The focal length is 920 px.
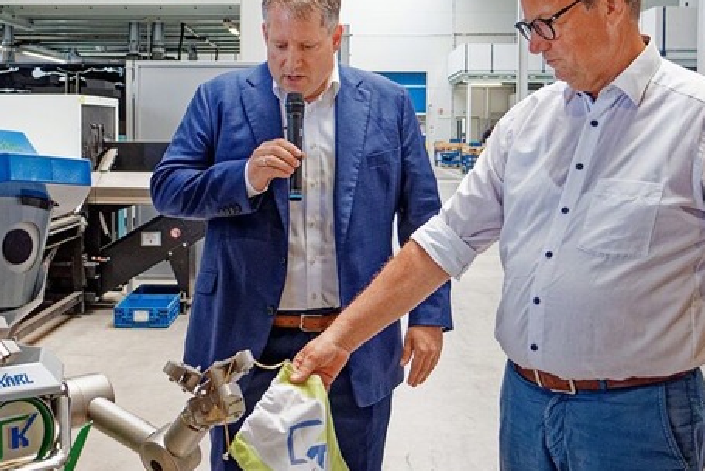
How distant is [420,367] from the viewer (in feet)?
6.65

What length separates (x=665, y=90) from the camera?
5.08ft

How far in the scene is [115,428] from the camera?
136 cm

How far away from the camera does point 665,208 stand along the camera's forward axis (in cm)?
150

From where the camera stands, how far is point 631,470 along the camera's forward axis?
153cm

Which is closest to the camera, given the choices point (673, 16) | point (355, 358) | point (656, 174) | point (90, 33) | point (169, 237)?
point (656, 174)

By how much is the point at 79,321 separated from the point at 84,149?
1.16 m

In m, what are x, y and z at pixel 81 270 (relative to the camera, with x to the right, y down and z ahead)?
(-1.81, 0.23, 6.09)

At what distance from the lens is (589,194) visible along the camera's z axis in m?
1.57

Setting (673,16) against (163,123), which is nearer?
(163,123)

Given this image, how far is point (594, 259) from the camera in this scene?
1551 mm

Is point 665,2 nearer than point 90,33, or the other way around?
point 90,33

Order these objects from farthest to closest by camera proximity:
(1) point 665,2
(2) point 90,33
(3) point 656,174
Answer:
(1) point 665,2, (2) point 90,33, (3) point 656,174

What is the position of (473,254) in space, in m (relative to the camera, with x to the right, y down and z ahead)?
(0.23, 0.04, 1.79)

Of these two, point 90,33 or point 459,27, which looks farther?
point 459,27

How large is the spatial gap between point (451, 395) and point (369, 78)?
9.19ft

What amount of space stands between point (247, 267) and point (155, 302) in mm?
4203

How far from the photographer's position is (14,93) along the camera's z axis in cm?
603

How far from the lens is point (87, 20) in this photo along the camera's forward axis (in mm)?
7035

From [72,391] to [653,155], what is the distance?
3.25 feet

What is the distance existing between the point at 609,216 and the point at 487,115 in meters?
22.2

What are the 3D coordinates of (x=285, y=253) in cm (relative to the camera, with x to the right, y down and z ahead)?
(-14, 4, 189)

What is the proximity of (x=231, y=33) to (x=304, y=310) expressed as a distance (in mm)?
6580
